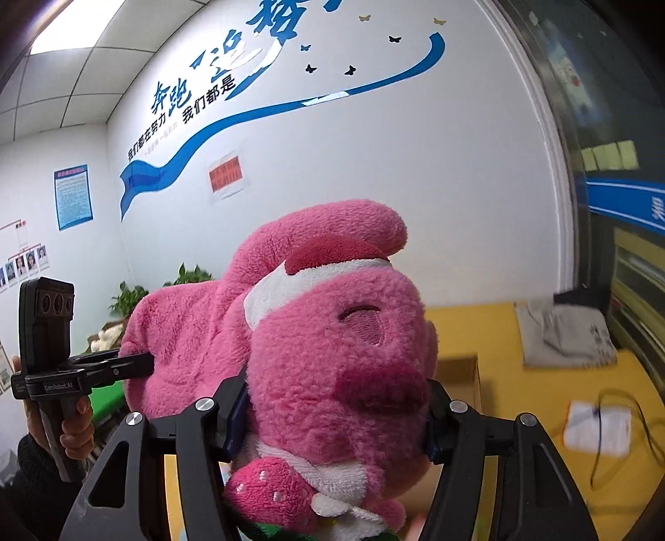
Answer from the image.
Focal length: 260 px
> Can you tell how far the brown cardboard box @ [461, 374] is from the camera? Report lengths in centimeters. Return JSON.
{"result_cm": 51.0}
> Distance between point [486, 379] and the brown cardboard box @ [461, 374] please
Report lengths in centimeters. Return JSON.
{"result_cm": 7.1}
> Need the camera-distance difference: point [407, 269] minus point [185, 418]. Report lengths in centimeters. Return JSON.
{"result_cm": 85.6}
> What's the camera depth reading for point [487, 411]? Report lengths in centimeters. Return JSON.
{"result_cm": 40.9}
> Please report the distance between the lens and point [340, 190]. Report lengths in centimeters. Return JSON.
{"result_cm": 91.5}
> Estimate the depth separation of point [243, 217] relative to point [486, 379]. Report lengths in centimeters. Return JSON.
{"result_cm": 64.0}
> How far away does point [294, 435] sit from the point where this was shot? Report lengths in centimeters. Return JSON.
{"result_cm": 6.9}
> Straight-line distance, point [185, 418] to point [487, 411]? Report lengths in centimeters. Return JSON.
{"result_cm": 55.1}
